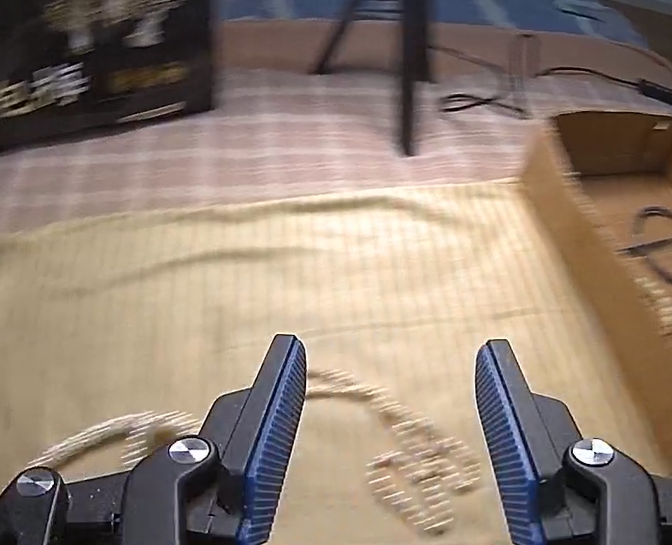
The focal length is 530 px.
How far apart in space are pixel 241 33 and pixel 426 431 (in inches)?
16.05

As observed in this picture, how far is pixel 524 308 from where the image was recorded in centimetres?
30.5

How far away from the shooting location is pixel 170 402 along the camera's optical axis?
9.95 inches

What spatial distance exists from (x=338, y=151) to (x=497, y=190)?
0.120 meters

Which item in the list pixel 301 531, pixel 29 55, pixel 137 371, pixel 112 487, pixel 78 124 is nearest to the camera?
pixel 112 487

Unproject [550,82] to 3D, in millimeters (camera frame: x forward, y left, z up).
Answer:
(480, -217, 192)

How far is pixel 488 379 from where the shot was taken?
0.351 ft

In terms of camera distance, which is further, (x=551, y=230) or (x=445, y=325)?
(x=551, y=230)

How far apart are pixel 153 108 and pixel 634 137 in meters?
0.379

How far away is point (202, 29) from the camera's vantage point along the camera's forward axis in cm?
34.5

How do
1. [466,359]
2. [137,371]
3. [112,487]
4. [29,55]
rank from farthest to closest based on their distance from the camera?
[29,55]
[466,359]
[137,371]
[112,487]

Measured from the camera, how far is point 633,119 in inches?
13.72

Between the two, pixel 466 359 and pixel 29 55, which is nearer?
pixel 466 359

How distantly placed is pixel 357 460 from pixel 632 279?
168 millimetres

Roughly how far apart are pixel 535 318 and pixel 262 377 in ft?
0.781

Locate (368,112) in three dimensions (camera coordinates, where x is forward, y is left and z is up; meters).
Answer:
(0.417, -0.026, 0.131)

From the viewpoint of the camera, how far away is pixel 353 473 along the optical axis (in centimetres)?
24.0

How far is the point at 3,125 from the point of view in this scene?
32.9 cm

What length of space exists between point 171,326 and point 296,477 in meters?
0.105

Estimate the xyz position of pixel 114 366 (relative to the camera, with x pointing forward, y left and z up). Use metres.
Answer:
(0.260, 0.118, -0.051)

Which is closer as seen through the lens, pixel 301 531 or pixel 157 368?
pixel 301 531

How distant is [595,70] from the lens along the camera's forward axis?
51.5 cm

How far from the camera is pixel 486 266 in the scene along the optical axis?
322 millimetres
